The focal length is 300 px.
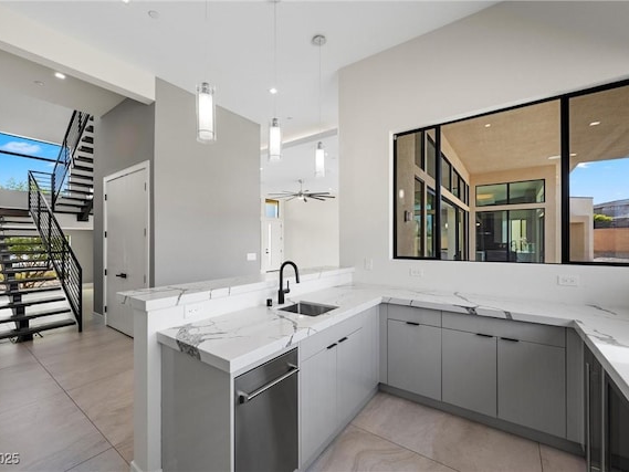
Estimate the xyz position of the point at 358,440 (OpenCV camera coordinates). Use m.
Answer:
(0.30, 1.41, 2.04)

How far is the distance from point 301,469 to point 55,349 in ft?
11.8

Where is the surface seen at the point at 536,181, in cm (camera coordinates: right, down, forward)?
(244, -60, 328)

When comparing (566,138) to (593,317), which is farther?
(566,138)

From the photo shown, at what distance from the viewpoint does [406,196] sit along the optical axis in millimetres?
3386

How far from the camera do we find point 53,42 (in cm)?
286

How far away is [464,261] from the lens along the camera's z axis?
9.13ft

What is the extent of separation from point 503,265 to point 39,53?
4689mm

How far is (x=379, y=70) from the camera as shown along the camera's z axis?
328cm

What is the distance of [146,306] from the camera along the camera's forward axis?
1552 mm

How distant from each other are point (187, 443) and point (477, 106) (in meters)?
3.33

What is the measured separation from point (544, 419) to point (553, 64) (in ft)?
8.67

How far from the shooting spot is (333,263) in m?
11.2

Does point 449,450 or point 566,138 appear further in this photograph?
point 566,138

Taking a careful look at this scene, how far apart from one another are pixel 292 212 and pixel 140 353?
35.6 ft

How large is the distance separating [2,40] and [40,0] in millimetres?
497

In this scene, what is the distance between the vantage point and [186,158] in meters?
4.03

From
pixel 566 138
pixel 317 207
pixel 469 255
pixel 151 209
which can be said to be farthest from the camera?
pixel 317 207

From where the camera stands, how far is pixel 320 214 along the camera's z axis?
11.4 meters

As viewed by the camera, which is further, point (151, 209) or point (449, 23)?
point (151, 209)

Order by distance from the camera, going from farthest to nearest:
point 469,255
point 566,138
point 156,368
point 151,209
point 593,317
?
point 151,209 > point 469,255 > point 566,138 > point 593,317 > point 156,368

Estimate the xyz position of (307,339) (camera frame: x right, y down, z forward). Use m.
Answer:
(-0.04, 0.61, 1.72)

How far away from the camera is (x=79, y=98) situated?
13.6ft
